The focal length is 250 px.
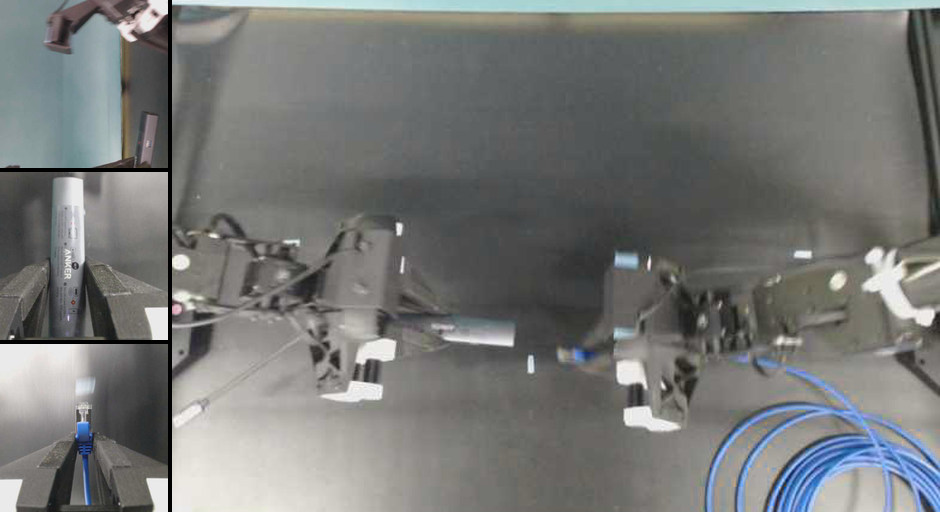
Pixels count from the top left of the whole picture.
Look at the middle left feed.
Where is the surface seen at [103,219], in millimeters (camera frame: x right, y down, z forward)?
(23, -43, 291)

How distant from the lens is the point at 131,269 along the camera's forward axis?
0.884 feet

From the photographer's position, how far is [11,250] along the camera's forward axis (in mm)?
271

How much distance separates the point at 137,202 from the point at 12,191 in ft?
0.509

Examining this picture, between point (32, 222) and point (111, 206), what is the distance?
0.097m

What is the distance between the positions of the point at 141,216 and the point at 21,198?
0.481 feet

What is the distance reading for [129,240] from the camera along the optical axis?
0.929ft

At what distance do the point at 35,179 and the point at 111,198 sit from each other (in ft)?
0.326

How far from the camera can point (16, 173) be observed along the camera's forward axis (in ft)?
1.024

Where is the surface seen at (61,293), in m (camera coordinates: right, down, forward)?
(-0.013, 0.023, 0.147)

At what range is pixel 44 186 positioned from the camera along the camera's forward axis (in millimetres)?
306

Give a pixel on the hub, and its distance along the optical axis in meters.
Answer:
[68,238], 0.153 meters

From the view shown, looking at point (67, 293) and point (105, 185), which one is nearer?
point (67, 293)

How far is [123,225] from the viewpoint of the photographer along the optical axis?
29.0 cm

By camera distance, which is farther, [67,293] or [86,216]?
[86,216]

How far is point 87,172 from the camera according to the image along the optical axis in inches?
12.49

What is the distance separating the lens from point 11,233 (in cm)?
27.9
